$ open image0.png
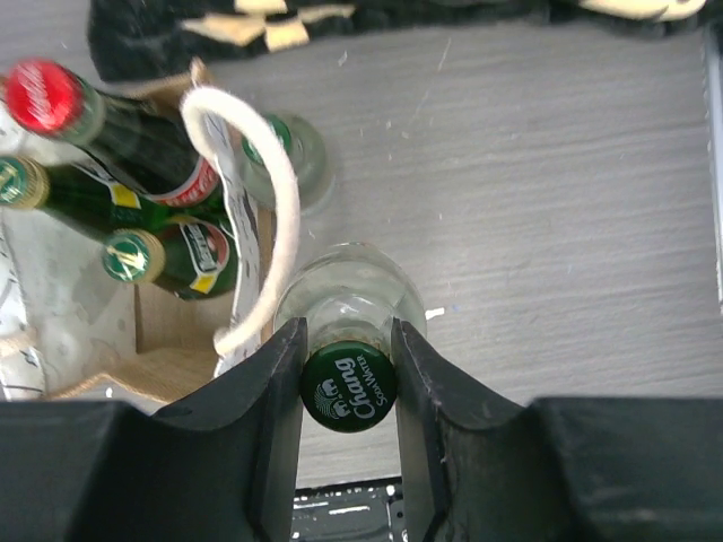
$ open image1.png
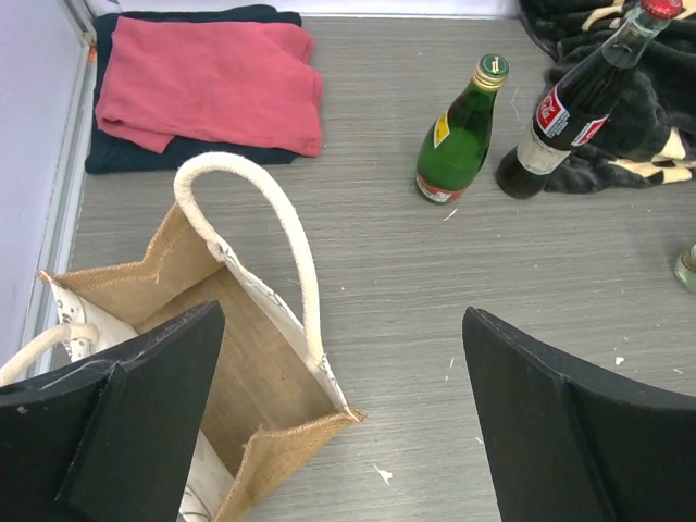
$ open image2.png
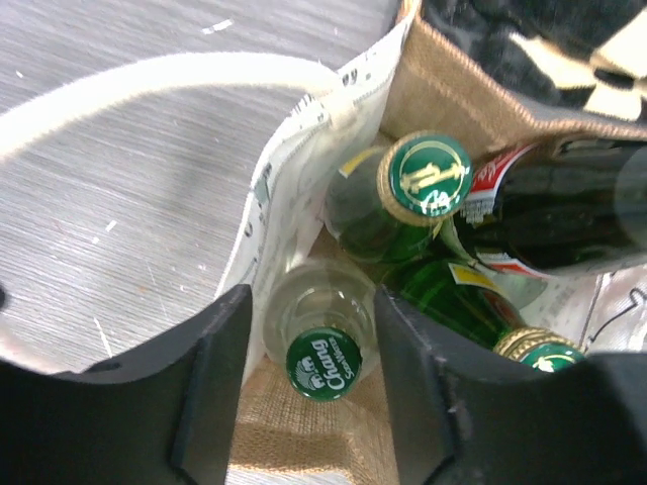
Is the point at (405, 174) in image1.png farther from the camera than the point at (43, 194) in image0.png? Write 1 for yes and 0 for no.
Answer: 1
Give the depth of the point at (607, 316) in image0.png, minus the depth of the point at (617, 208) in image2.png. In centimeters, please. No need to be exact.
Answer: 31 centimetres
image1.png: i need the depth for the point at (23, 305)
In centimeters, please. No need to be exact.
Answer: Around 43 centimetres
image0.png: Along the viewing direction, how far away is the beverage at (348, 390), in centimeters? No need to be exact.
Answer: Around 12 centimetres
